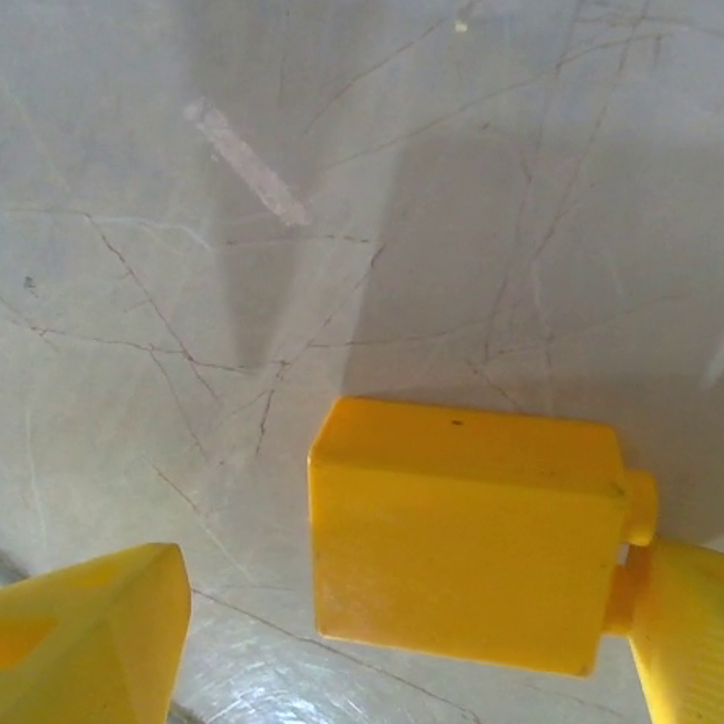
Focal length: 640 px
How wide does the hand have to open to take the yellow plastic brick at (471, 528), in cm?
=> About 3.8 cm across.
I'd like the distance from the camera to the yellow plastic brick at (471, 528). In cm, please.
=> 7.8 cm.
